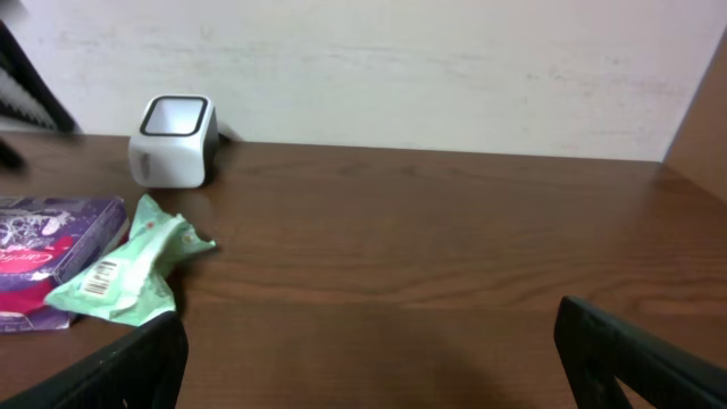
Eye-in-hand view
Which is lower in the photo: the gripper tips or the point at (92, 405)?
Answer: The point at (92, 405)
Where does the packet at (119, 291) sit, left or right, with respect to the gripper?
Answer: Left
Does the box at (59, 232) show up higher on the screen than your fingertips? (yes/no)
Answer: Yes
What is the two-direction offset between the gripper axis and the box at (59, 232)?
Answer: Left 24.0 centimetres and down 7.0 centimetres
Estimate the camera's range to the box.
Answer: 28.9 centimetres
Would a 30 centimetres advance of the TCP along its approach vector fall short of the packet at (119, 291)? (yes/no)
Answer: No
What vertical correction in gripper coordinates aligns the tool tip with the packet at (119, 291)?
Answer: Down 10.0 centimetres
